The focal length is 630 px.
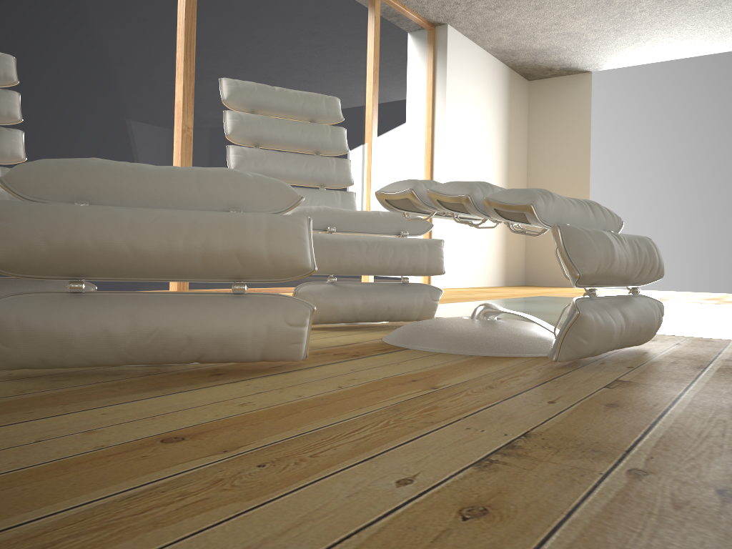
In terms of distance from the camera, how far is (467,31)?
19.8 feet

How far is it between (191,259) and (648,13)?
18.4 feet

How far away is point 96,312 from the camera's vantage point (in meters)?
1.08

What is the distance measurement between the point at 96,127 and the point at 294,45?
1.68 m

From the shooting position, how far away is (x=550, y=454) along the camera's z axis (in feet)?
2.32

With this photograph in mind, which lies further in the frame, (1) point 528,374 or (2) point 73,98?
(2) point 73,98

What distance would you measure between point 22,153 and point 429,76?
424cm

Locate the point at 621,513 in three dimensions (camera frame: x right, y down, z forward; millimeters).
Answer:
(218, 220, 540)

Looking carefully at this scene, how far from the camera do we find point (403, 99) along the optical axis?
5524mm

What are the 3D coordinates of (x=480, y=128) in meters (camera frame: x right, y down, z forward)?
(1.18, -1.30, 6.49)

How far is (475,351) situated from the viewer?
1490 mm

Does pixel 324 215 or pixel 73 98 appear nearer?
pixel 324 215

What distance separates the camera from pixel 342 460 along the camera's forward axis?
67 centimetres

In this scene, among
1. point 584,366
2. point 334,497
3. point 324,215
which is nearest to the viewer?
point 334,497

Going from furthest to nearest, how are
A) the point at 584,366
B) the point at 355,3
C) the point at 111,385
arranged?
the point at 355,3 > the point at 584,366 > the point at 111,385

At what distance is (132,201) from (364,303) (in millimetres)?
963

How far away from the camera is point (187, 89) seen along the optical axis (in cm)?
357

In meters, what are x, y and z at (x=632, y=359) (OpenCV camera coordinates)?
(0.63, 0.24, 1.48)

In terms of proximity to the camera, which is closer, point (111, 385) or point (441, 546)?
point (441, 546)

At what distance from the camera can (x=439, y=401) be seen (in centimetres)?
97

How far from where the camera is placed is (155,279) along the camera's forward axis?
115cm

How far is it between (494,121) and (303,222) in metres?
5.89

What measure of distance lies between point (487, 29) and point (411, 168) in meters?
1.58
